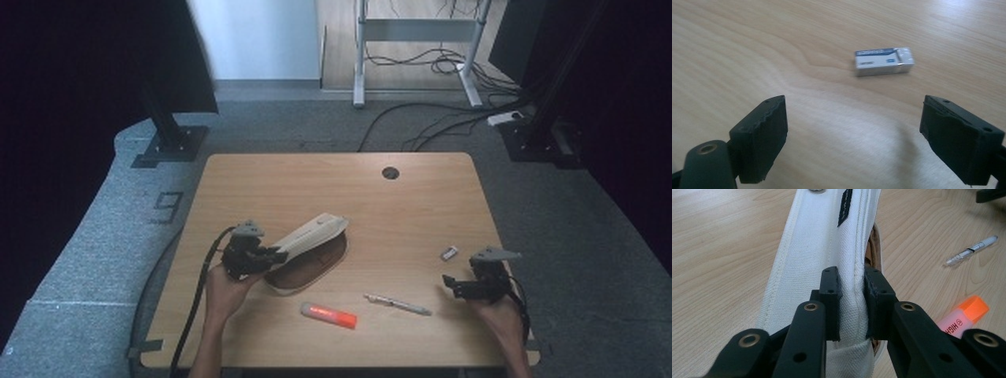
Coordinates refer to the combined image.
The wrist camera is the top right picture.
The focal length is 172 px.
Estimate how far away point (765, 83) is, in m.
0.136
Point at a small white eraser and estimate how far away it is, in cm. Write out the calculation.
Position in the image: (884, 61)
Edges: (855, 64), (913, 59)
Size in the image = √((913 − 855)² + (64 − 59)²) = 58 px
Real size ≈ 4.3 cm
Depth = focal length × real size / size in the image = 172 × 4.3 / 58 = 12.8 cm
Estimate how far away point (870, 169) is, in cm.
10.4
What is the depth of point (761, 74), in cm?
14.1
